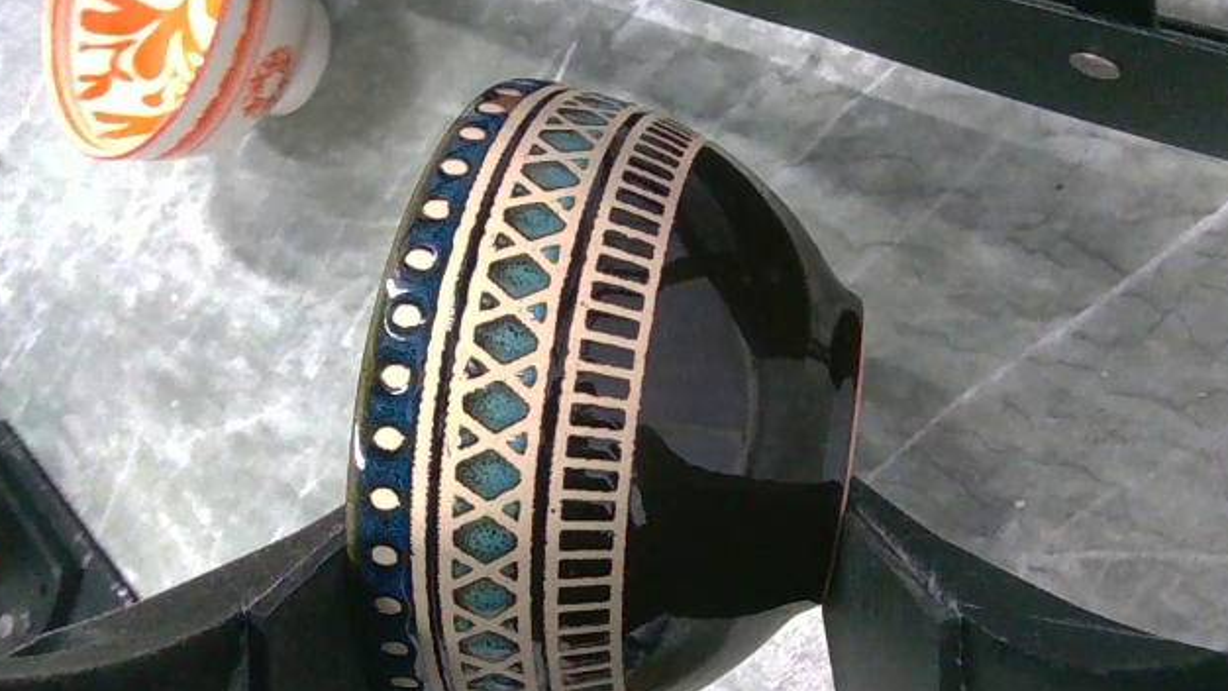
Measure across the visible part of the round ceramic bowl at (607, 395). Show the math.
True span ≈ 6.7 cm
Opposite edges: (359, 386), (848, 463)
Span in pixels = √((848 - 359)² + (463 - 386)²) = 495 px
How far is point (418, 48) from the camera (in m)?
0.290
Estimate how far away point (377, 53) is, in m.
0.301
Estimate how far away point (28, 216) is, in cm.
43.1
